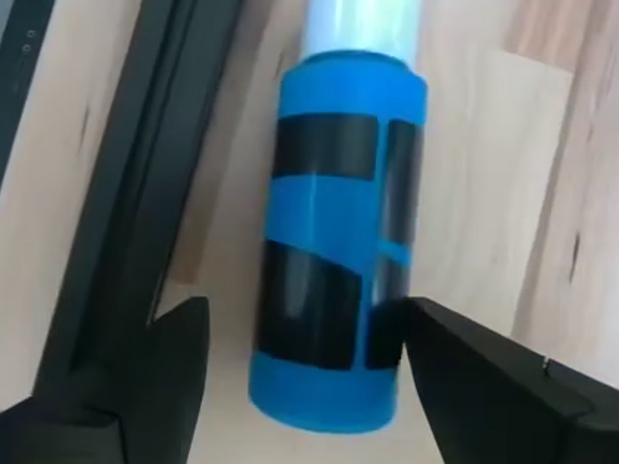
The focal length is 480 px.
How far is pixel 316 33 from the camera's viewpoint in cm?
10.0

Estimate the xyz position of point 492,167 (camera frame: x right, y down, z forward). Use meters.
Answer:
(0.049, -0.018, 0.133)

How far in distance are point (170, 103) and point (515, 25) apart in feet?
0.316

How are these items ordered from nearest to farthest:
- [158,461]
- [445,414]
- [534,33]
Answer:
[158,461]
[445,414]
[534,33]

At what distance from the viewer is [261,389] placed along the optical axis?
9.5 cm

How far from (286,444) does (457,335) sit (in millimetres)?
61

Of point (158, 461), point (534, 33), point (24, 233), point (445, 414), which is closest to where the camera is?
point (158, 461)

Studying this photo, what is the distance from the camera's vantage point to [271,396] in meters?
0.094

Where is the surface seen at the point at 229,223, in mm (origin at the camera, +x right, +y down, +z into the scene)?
(-21, -2, 121)

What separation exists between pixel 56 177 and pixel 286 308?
2.70 inches

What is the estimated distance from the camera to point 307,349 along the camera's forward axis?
0.300 ft

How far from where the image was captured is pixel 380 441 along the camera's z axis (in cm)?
12.8

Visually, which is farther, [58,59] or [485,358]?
[58,59]

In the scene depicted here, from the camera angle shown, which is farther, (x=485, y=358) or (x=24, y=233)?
(x=24, y=233)

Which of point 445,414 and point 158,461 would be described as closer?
point 158,461

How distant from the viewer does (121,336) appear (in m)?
0.103

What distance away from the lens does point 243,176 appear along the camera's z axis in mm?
122

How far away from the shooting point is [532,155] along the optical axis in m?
0.134

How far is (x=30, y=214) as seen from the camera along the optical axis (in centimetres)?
11.3

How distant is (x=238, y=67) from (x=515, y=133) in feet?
0.252

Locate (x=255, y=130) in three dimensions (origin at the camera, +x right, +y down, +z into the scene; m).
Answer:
(-0.014, -0.026, 0.122)

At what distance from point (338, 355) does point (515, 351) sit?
0.030 metres
